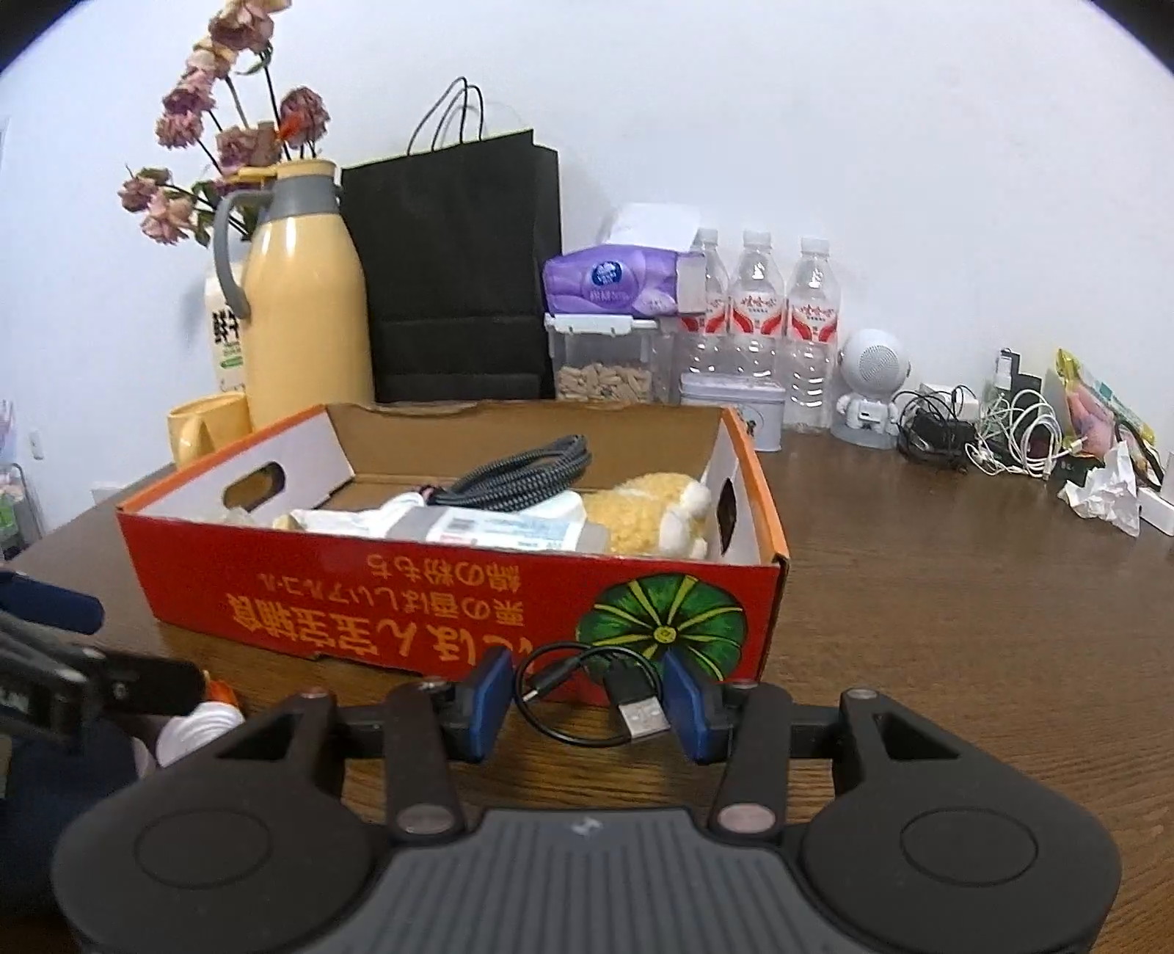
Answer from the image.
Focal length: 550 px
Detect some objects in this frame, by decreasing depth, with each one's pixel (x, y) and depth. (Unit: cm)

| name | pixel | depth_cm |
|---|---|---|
| clear plastic water bottle | [701, 338] | 56.4 |
| clear plastic water bottle | [757, 288] | 54.3 |
| clear plastic water bottle | [814, 303] | 52.3 |
| black paper bag | [453, 244] | 50.9 |
| clear plastic food container | [624, 359] | 50.5 |
| purple tissue pack | [635, 281] | 46.1 |
| yellow mug | [202, 426] | 42.6 |
| yellow thermos jug | [300, 307] | 42.5 |
| yellow plush toy | [665, 514] | 23.9 |
| red cardboard box | [205, 558] | 20.8 |

